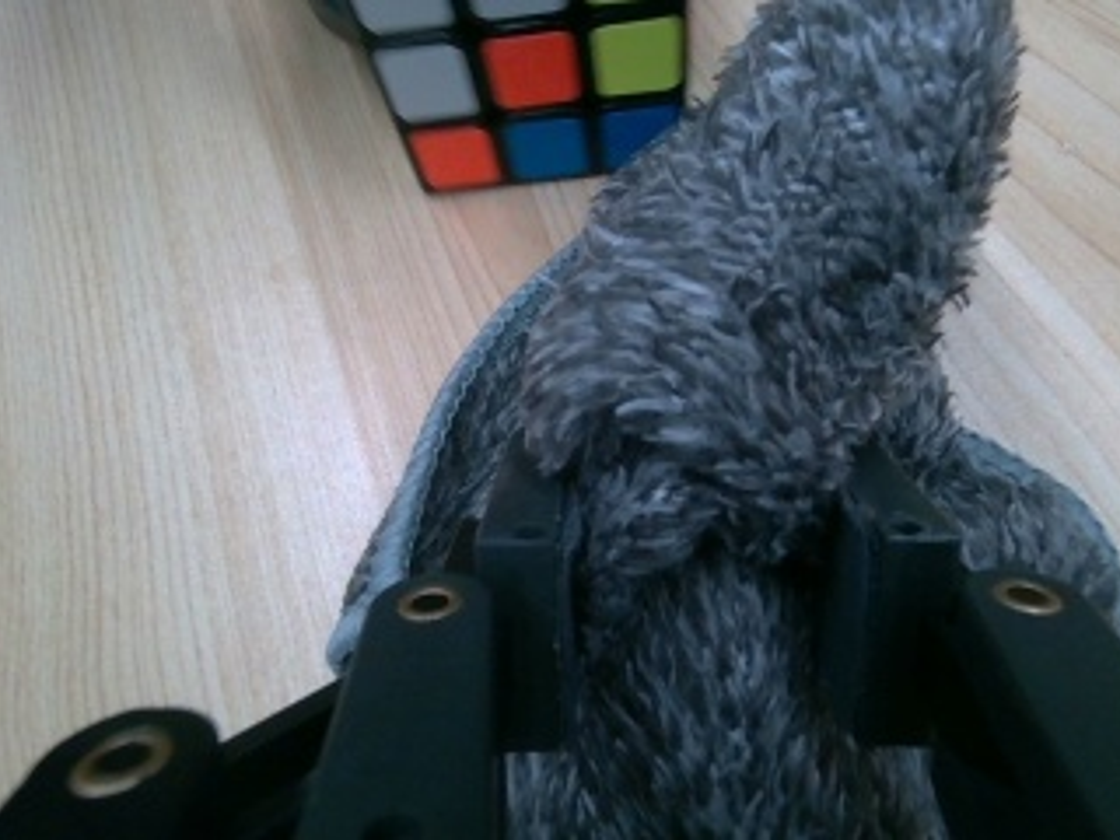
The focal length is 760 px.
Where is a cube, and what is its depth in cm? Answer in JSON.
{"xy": [533, 85], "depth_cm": 14.1}
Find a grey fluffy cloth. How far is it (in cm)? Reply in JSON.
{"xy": [701, 358], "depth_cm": 7.9}
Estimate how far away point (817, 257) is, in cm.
8.0
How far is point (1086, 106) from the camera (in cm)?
15.8
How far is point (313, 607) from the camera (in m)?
0.124
